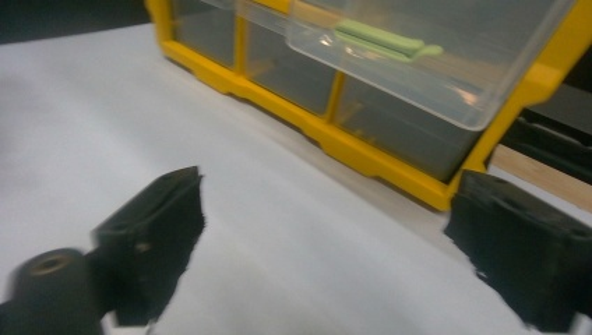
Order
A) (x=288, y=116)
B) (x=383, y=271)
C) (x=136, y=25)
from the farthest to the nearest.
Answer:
(x=136, y=25) → (x=288, y=116) → (x=383, y=271)

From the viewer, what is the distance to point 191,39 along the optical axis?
0.362 m

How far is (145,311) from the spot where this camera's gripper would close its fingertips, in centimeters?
6.7

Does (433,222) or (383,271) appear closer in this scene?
(383,271)

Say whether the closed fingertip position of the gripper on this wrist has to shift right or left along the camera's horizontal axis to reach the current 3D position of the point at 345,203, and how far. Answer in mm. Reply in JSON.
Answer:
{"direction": "right", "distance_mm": 33}

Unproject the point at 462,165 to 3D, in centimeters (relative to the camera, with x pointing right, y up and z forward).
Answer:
(12.9, 0.1, 23.2)

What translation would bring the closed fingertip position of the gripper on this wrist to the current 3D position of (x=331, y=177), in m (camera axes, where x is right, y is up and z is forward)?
(0.024, -0.003, 0.162)

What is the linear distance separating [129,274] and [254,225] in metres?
0.160

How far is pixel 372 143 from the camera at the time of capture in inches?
10.82

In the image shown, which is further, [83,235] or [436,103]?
[83,235]

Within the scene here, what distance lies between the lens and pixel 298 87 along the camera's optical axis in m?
0.298

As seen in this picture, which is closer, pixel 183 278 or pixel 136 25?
pixel 183 278

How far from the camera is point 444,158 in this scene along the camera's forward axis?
24.1 cm

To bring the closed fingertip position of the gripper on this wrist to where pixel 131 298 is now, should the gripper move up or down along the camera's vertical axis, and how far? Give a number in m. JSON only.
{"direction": "down", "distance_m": 0.022}

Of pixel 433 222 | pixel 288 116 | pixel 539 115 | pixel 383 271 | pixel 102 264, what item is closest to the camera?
pixel 102 264

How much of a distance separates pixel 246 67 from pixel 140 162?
14.9cm

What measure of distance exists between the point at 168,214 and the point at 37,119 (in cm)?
29.2

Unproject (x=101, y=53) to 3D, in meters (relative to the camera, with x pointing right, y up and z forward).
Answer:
(-0.247, 0.144, 0.383)

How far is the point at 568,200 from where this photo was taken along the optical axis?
1.066 ft

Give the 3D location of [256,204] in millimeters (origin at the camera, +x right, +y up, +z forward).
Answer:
(-31, -29, 238)

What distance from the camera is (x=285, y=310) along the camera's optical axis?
180 millimetres

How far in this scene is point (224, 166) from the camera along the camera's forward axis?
0.265 m

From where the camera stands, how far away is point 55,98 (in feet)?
0.988

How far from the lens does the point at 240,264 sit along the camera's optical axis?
19.8 cm

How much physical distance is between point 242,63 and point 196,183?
27.0 centimetres

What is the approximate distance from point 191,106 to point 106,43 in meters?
0.192

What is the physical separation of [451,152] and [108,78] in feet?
1.187
